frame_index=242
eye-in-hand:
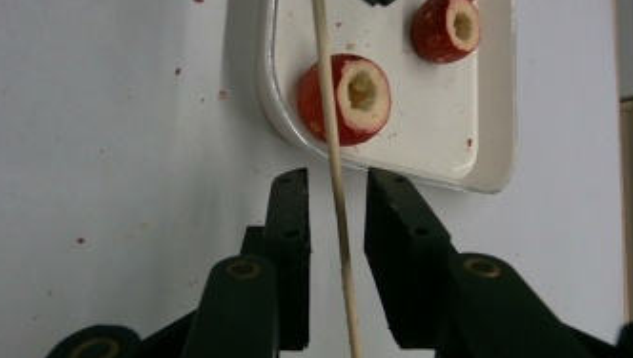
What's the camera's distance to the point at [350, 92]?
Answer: 14.4 centimetres
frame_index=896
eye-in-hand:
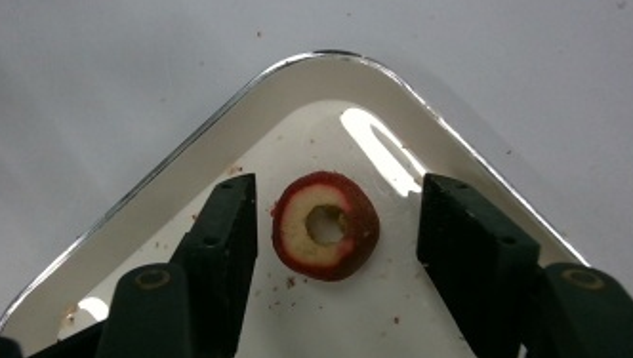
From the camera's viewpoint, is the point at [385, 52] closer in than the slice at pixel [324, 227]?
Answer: No
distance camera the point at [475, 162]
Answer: 9.9 centimetres
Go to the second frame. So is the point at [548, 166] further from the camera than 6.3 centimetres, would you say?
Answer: Yes
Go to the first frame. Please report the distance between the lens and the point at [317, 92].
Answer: 13.2 centimetres
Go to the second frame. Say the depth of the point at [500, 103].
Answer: 12.5 centimetres
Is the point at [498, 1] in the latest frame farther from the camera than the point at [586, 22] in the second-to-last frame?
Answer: No
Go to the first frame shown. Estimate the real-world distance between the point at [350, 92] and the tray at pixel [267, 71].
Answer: 3.7 centimetres
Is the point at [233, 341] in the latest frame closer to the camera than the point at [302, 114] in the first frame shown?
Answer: Yes
